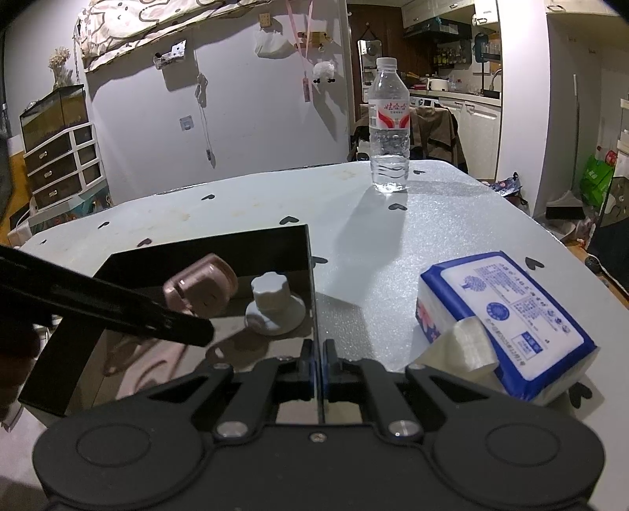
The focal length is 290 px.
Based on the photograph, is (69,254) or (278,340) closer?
(278,340)

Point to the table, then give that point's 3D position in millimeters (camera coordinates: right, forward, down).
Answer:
[374, 244], at (61, 330, -33)

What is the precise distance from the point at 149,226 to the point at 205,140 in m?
0.77

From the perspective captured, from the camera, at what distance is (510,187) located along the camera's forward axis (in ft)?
4.49

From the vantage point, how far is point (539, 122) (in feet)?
3.48

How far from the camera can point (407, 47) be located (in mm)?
2421

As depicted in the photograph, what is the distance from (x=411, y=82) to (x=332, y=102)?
7.248ft

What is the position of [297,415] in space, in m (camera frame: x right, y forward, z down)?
(-0.014, 0.154, 0.082)

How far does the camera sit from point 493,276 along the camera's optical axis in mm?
178

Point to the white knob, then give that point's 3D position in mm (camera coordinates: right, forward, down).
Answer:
[273, 305], at (-35, 220, 25)

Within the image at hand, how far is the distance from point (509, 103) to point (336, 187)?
157.7 cm

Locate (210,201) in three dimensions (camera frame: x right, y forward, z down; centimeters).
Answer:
(-20.2, 50.1, -13.0)

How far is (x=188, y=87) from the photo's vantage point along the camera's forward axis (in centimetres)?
90.0

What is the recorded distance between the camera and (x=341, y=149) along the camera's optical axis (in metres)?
1.13

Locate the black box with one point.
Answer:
(311, 283)

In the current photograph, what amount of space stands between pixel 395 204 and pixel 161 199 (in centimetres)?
48.3

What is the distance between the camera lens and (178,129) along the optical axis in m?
1.00

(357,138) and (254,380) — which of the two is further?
(357,138)

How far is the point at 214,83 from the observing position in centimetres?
91.4

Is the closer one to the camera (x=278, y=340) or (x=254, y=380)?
(x=254, y=380)

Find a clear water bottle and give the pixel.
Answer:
(388, 126)
